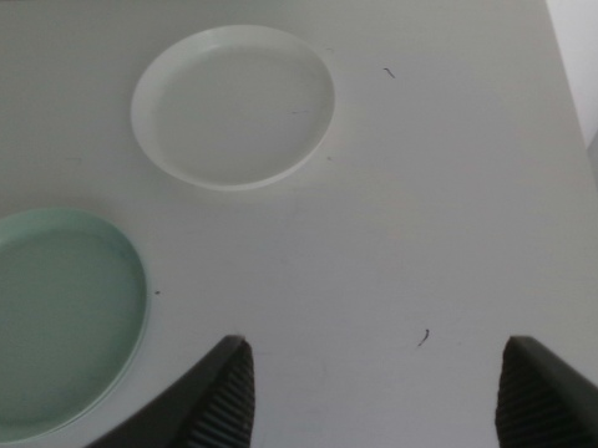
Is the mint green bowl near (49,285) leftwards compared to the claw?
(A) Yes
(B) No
(A) Yes
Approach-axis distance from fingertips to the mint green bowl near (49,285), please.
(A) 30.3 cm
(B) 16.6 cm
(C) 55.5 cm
(A) 30.3 cm
